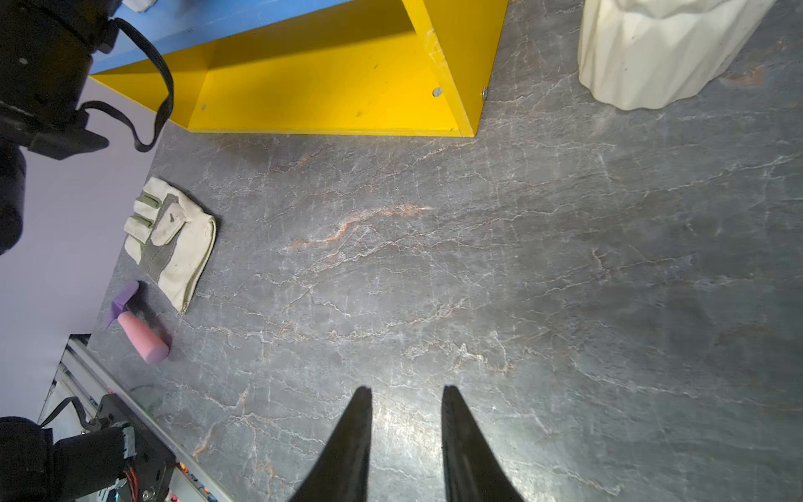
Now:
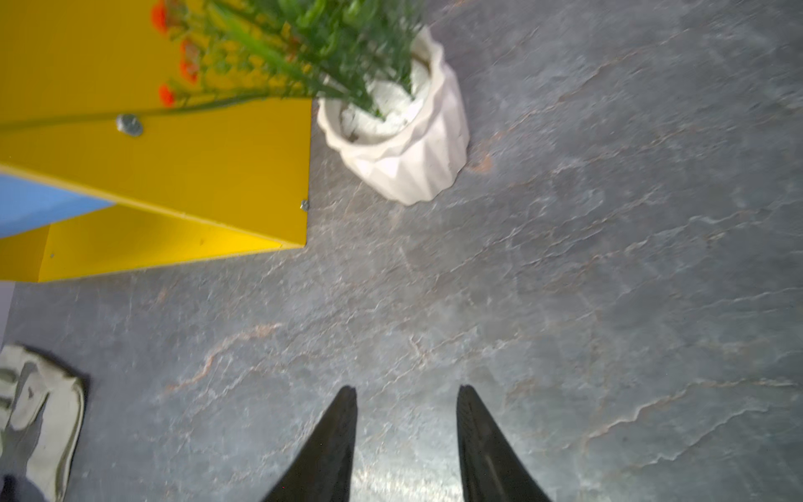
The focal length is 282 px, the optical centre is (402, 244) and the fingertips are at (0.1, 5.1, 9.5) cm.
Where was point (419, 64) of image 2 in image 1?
out of view
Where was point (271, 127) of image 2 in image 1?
out of view
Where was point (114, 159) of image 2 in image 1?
out of view
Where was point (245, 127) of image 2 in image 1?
out of view
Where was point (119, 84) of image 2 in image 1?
out of view
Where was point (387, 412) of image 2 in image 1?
[546, 316]
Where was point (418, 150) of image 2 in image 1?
[730, 12]
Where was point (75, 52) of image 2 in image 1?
out of view
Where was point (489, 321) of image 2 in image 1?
[713, 253]
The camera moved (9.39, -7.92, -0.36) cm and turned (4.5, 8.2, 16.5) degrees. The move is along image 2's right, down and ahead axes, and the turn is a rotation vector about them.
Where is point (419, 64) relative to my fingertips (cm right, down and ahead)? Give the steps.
In image 1: out of view, so can't triangulate
Depth ~ 16.7 cm
Right of the camera ~ 1.0 cm
Down from the camera ~ -9.9 cm
Offset = (right, down, depth) - fingertips = (1.0, -9.9, 16.7) - (0.1, 5.1, 9.5) = (0.9, -15.0, 7.2) cm
Between the fingers? no
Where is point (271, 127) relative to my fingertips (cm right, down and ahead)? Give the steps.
In image 1: out of view, so can't triangulate
Depth ~ 23.6 cm
Right of the camera ~ -11.1 cm
Down from the camera ~ -9.1 cm
Offset = (right, down, depth) - fingertips = (-11.1, -9.1, 23.6) - (0.1, 5.1, 9.5) = (-11.2, -14.2, 14.1) cm
Between the fingers? no
